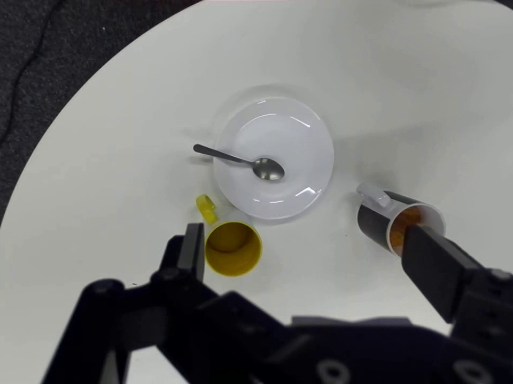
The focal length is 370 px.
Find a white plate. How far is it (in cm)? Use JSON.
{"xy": [304, 138], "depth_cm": 57.4}
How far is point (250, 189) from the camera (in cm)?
58.3
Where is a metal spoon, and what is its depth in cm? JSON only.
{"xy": [269, 168], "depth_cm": 57.6}
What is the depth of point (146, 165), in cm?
56.5
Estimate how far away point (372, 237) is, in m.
0.569
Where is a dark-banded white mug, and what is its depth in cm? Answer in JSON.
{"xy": [374, 221], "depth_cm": 55.5}
